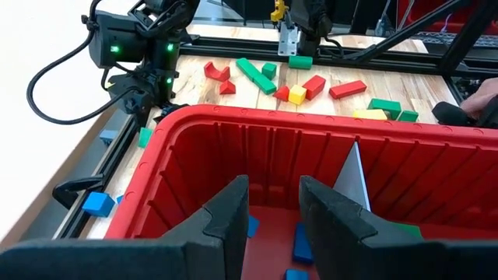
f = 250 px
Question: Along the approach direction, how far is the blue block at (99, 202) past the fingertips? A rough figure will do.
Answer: Around 25 centimeters to go.

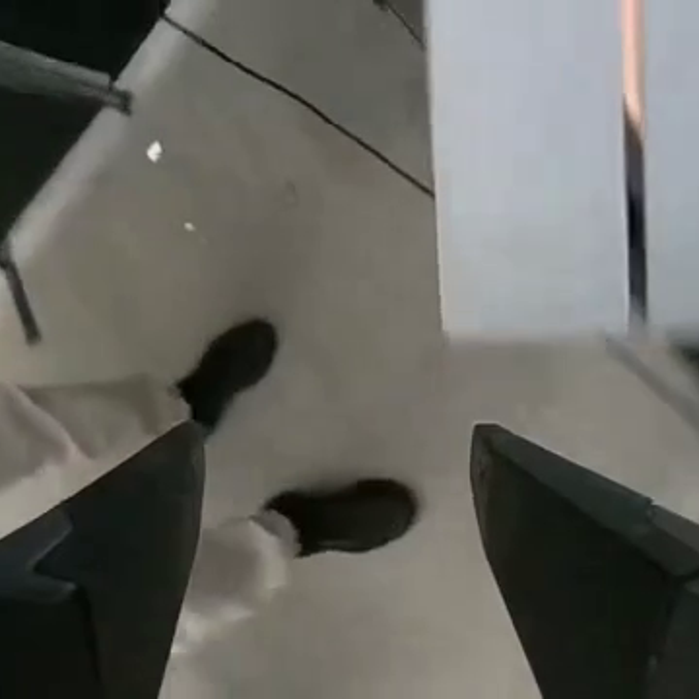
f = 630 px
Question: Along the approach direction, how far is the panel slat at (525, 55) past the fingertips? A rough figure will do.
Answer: Around 6 centimeters to go.

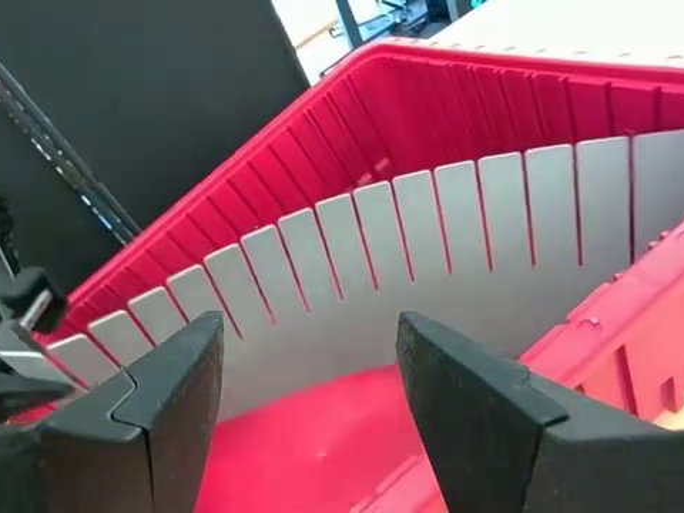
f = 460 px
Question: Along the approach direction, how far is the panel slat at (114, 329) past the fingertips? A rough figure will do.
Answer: Around 23 centimeters to go.

